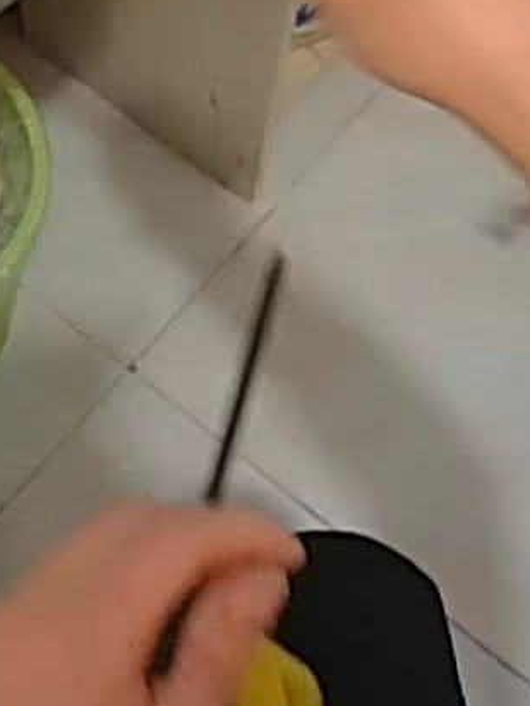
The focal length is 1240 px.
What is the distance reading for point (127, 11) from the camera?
1.117 m

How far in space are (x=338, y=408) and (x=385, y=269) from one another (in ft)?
0.453

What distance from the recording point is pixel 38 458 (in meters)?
1.131

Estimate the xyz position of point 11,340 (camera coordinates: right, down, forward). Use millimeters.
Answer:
(-235, -12, 1134)

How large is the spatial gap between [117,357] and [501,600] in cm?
40.7

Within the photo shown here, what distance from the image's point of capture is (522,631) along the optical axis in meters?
1.116

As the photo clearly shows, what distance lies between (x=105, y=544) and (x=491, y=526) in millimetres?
861

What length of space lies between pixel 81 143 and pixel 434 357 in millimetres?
386

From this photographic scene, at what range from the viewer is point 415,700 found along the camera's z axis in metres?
0.605

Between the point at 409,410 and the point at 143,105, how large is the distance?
38.1 cm

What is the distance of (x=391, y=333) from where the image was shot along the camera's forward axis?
1164mm

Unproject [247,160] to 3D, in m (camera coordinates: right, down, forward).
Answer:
(-0.016, -0.182, 1.165)

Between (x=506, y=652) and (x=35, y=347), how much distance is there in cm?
50.0

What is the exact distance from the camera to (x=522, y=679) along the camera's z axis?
1.109 meters

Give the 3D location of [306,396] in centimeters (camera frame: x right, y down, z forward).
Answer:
(3.8, 4.1, 119.4)

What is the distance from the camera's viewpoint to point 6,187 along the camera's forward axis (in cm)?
101.2

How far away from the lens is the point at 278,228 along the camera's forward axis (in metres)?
1.212

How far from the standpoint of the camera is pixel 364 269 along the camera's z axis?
3.831 feet
